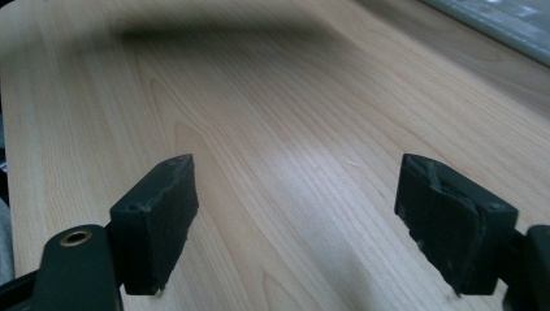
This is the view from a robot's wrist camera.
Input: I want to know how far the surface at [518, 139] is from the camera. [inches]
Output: 6.8 in
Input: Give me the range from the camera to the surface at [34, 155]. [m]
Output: 0.215 m
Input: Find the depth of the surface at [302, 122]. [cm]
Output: 19.9 cm
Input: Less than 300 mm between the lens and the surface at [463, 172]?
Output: Yes
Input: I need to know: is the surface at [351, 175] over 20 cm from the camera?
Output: No
